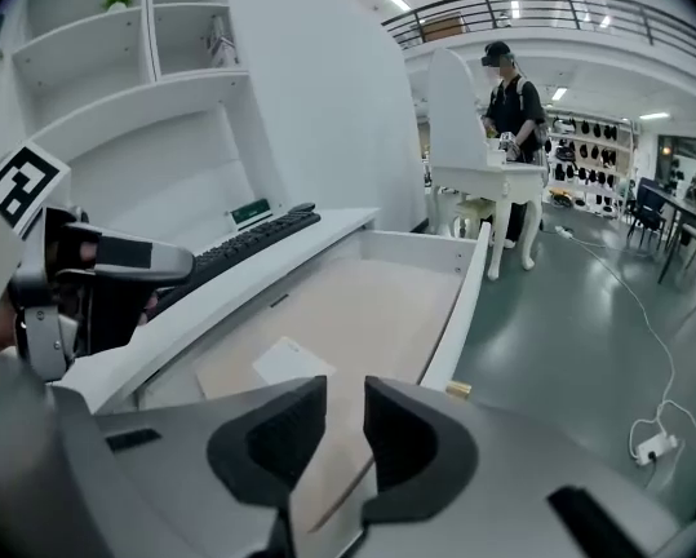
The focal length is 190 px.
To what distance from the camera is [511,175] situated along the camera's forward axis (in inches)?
34.00

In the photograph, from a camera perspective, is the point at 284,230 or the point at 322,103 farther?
the point at 322,103

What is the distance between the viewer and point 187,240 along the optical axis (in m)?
0.60

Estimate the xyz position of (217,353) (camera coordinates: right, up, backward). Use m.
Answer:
(-0.173, -0.098, -0.220)

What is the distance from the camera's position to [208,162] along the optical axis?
2.014 feet

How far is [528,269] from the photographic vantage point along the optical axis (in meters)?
1.18

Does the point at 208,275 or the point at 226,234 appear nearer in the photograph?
the point at 208,275

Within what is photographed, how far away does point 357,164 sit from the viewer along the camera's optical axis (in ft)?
3.71

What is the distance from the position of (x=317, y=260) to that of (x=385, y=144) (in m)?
1.44

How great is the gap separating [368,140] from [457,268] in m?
1.22

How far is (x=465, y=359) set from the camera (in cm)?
79.9

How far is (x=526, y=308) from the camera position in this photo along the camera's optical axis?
3.030 ft

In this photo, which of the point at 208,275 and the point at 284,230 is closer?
the point at 208,275

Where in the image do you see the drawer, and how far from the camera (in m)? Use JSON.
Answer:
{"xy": [465, 292], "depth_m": 0.180}

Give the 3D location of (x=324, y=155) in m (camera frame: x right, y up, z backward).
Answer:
(-0.123, 0.655, -0.933)

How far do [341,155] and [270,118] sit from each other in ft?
1.88

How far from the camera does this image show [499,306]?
1.00 m

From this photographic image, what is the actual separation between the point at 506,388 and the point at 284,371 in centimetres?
93.9

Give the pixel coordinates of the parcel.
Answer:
(355, 308)
